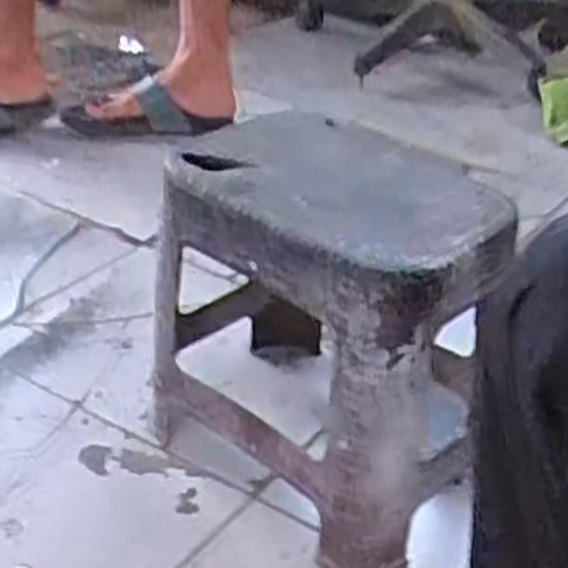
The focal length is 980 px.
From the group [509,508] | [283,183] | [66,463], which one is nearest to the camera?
[509,508]

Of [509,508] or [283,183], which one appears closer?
[509,508]

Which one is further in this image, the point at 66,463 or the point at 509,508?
the point at 66,463

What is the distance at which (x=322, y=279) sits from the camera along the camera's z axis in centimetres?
75.6

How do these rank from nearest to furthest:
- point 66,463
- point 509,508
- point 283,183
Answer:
point 509,508 < point 283,183 < point 66,463

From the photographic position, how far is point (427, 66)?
70.34 inches

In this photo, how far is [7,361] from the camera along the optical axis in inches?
42.44

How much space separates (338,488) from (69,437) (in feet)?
1.049

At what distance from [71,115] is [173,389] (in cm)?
78.4

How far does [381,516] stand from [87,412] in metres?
0.358

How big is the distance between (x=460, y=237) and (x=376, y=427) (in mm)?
165

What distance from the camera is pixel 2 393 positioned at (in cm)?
102.8

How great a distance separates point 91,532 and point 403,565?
11.16 inches

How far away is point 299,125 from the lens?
93.8cm

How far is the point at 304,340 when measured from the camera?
3.658 ft

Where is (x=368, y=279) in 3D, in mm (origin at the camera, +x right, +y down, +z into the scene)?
(63, -2, 731)

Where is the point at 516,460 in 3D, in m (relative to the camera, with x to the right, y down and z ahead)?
(0.111, 0.084, 0.455)

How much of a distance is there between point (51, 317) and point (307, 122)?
413 millimetres

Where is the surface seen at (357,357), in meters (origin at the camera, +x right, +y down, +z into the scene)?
(0.056, 0.057, 0.750)

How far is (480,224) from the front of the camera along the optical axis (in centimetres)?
77.5

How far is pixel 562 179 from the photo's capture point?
152.2cm

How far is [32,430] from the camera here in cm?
99.3
